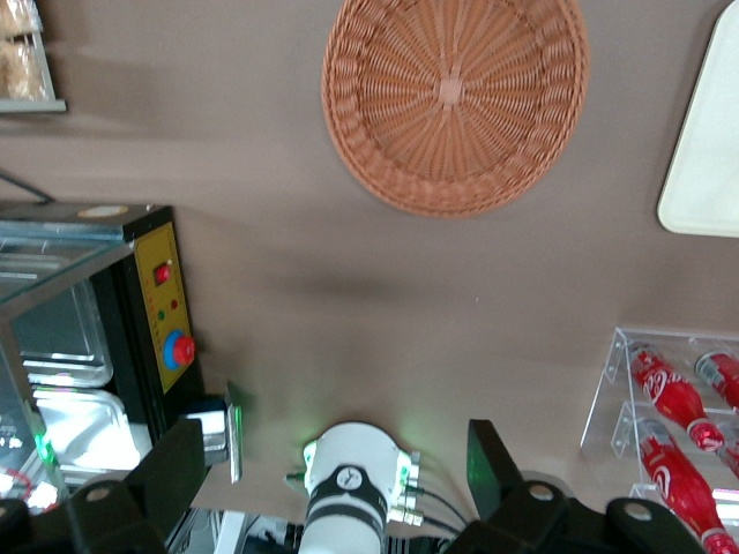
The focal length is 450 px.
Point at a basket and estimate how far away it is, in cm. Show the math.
Pixel: (453, 97)
Endpoints: (323, 108), (581, 108)
Span in the image = 581 - 323 = 258 px
Actual span ≈ 28.9 cm
Distance = focal length × actual span / span in the image = 450 × 28.9 / 258 = 50.4 cm
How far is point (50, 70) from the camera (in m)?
0.588
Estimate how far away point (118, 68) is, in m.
0.579
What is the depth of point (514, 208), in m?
0.593
